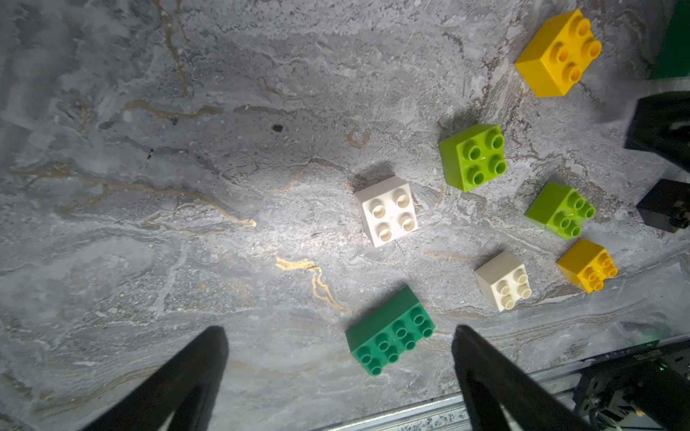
**Where should a highlight box go to cover the yellow brick at pixel (564, 47), right or left?**
Right.

**If this camera image were flipped horizontally once, which side of the white brick at pixel (384, 201) would the yellow brick at pixel (564, 47) be on: right or left?**
Left.

**Sweeping upward from the bottom border of the picture, would the yellow brick at pixel (564, 47) be reached after the lime brick at pixel (473, 159)?**
Yes.

